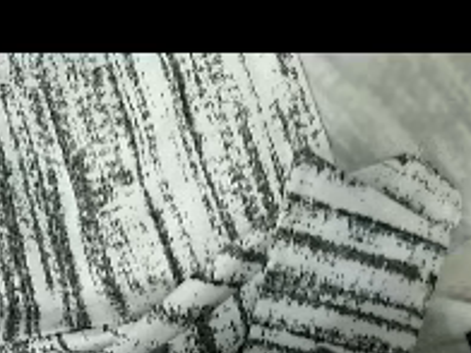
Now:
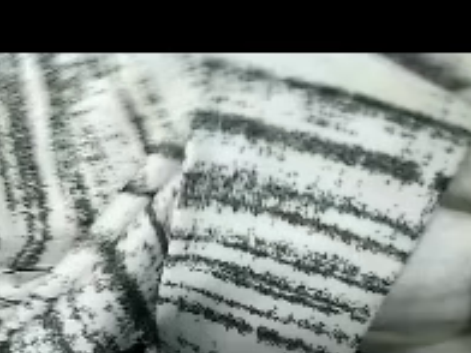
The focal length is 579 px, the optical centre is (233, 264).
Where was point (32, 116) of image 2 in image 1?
[60, 219]
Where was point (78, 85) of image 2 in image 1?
[99, 192]
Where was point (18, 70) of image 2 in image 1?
[47, 187]
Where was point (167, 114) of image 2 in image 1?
[172, 206]
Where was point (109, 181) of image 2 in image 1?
[127, 261]
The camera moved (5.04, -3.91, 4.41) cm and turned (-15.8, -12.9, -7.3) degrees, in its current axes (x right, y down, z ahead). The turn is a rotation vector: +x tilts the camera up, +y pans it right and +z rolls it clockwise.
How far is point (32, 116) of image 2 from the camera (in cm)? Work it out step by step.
In image 1: (60, 219)
Lens distortion: small
Without the rotation = (60, 219) rotated by (15.8, 12.9, 7.3) degrees = (207, 41)
Shift in x = 207 − 32 = 175 px
Pixels from centre = 207 − 233 = -26 px
Depth = (focal length × move right − pixels from centre × move ahead) / shift = (579 × 5.04 − (-26) × 4.41) / 175 = (2918.16 − (-114.66)) / 175 = 3032.82 / 175 = 17.3 cm
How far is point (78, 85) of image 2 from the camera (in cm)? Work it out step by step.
In image 1: (99, 192)
Lens distortion: small
Without the rotation = (99, 192) rotated by (15.8, 12.9, 7.3) degrees = (248, 14)
Shift in x = 248 − 78 = 170 px
Pixels from centre = 248 − 233 = 15 px
Depth = (focal length × move right − pixels from centre × move ahead) / shift = (579 × 5.04 − 15 × 4.41) / 170 = (2918.16 − 66.15) / 170 = 2852.01 / 170 = 16.8 cm
